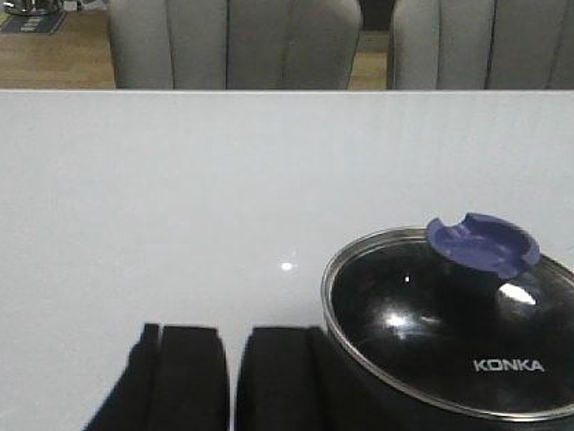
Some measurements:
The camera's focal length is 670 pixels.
In camera coordinates, the surface at (428,240) has a depth of 39.0 centimetres.
The estimated depth of the surface at (500,420) from the camera is 34.2 centimetres.
The real-world distance between the surface at (544,106) and the surface at (355,417) is approximately 93.7 centimetres.
The distance from the camera to the surface at (529,179) is 76.4 centimetres.
The distance from the surface at (500,420) to the surface at (44,408) is 28.2 centimetres.
